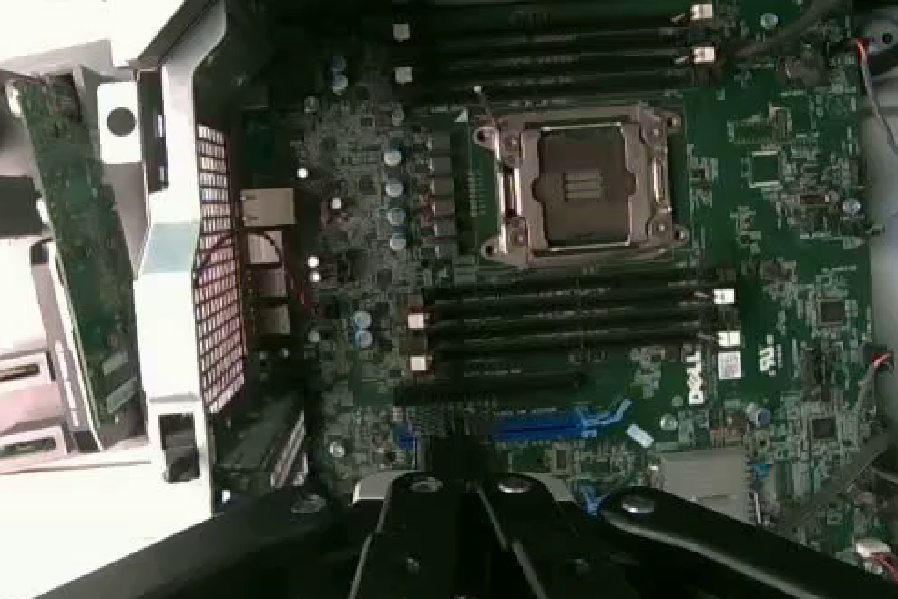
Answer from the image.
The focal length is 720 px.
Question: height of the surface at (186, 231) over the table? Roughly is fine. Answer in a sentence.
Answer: Measured up from the table, the surface at (186, 231) is at 15 cm.

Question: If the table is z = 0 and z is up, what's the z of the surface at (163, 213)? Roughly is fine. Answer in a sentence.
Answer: Measured up from the table, the surface at (163, 213) is at 15 cm.

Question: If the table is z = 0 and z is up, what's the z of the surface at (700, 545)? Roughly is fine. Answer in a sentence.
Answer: Measured up from the table, the surface at (700, 545) is at 27 cm.

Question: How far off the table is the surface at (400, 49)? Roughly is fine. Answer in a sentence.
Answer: Measured up from the table, the surface at (400, 49) is at 2 cm.

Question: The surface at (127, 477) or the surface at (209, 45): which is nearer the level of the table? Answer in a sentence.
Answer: The one that's lower is the surface at (127, 477).

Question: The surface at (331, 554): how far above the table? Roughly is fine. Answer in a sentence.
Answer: Relative to the table, the height of the surface at (331, 554) is 27 cm.

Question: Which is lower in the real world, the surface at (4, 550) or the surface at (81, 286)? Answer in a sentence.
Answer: The one that's lower is the surface at (4, 550).

